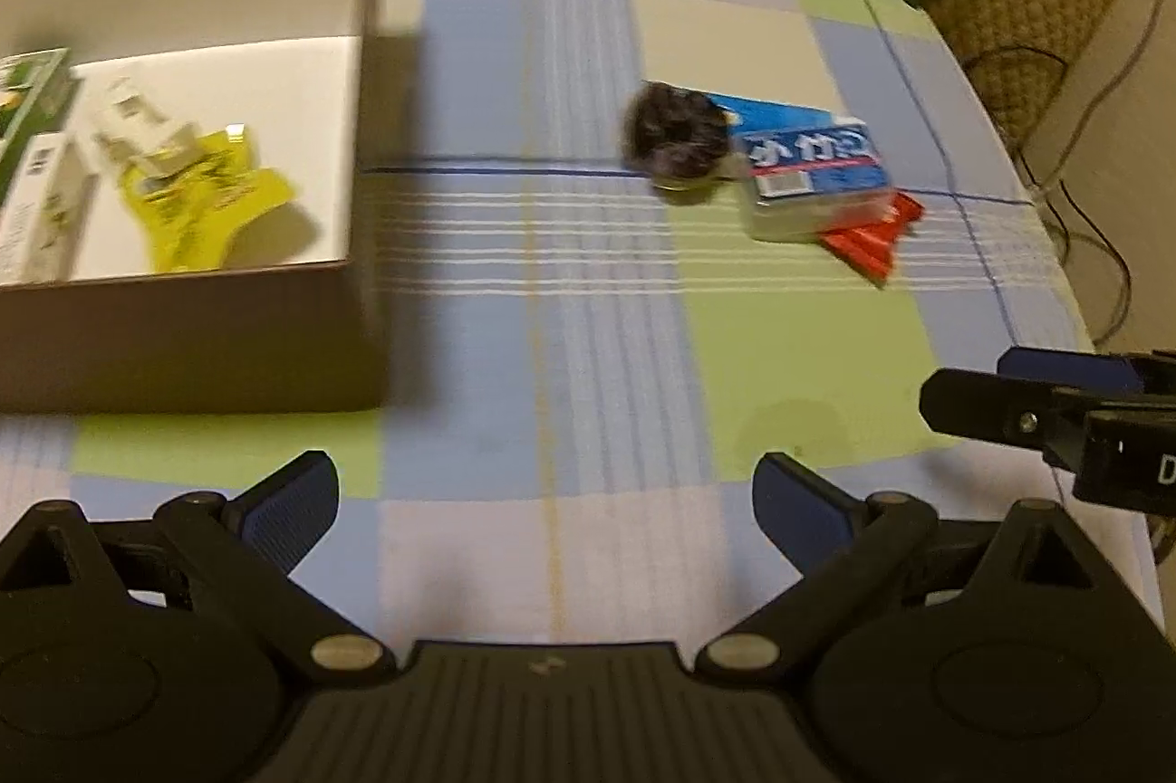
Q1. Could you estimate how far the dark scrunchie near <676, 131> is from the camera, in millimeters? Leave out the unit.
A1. 356

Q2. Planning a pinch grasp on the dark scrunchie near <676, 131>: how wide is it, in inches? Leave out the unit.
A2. 2.2

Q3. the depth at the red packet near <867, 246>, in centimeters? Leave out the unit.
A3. 35.1

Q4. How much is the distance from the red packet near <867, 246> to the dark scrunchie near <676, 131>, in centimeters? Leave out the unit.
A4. 12.7

